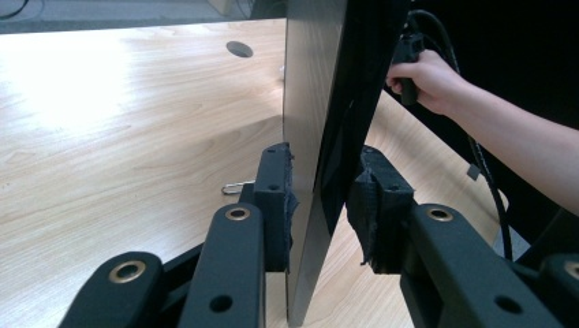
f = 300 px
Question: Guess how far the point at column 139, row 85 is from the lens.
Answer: 386 millimetres

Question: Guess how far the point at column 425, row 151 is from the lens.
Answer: 544 millimetres

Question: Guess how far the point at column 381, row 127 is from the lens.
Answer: 537 millimetres

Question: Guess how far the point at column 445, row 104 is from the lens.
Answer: 443 millimetres

